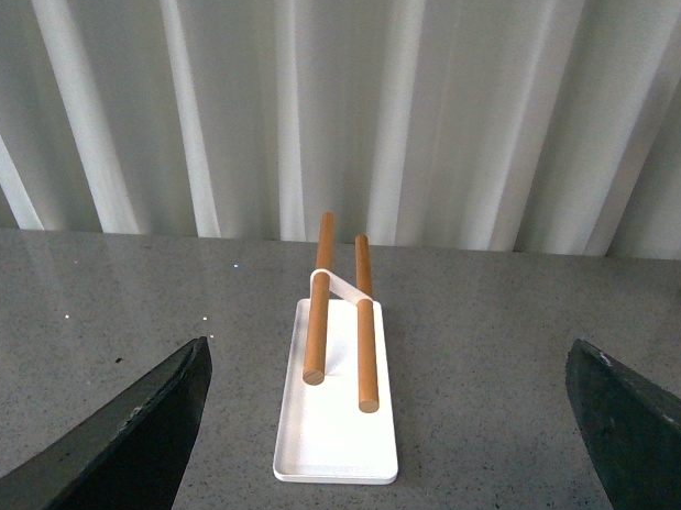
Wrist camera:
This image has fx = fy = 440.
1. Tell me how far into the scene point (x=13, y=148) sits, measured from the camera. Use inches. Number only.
25.7
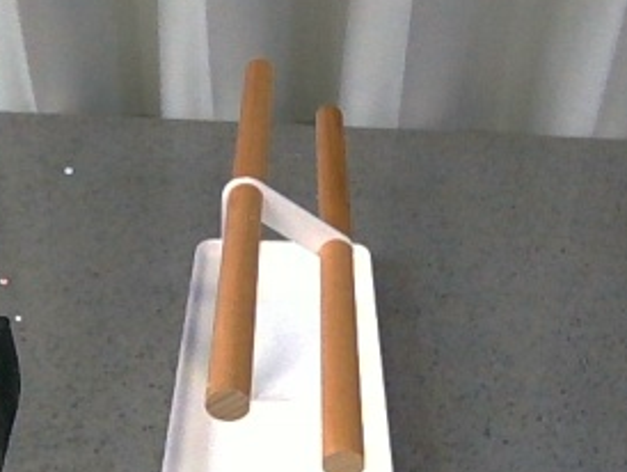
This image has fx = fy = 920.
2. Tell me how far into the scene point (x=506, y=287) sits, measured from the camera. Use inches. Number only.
22.3
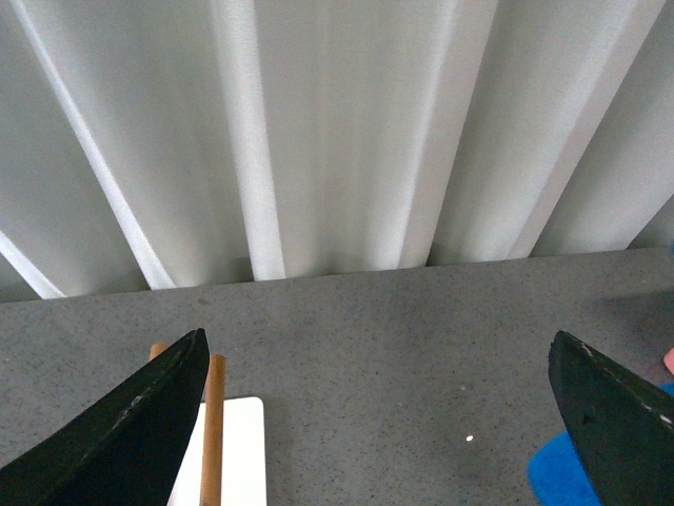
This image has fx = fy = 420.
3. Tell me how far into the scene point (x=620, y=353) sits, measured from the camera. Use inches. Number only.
19.8
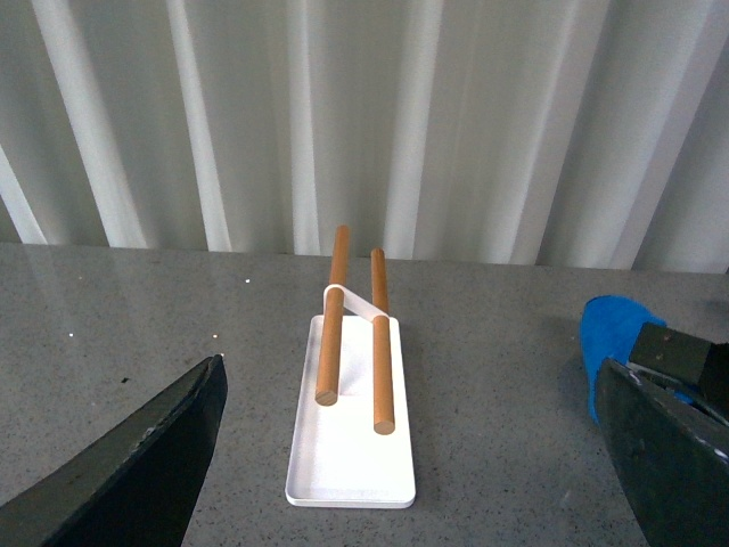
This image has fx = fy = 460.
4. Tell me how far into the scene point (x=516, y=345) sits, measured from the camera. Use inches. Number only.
21.8
